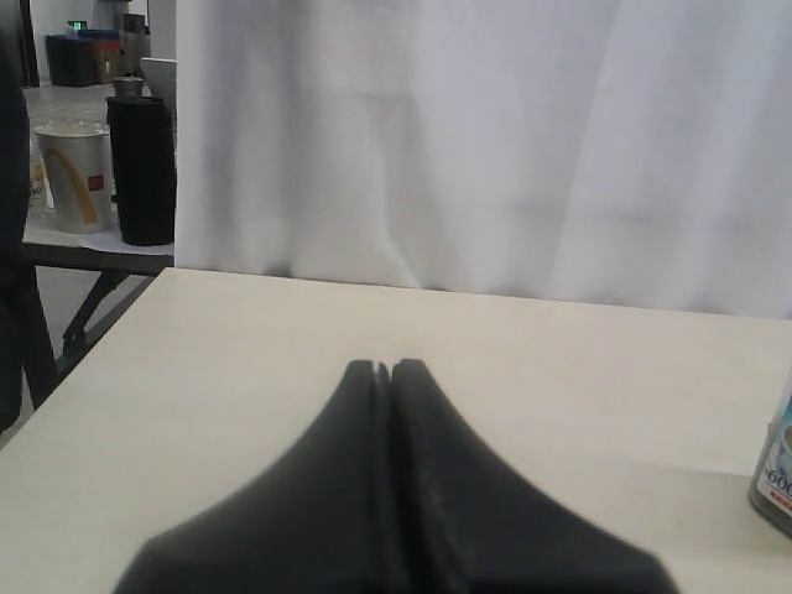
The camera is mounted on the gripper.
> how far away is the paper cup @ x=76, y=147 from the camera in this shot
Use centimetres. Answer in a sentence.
From where the picture was taken, the paper cup @ x=76, y=147 is about 76.5cm away.
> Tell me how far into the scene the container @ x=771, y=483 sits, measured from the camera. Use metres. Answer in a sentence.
The distance from the camera to the container @ x=771, y=483 is 0.400m.
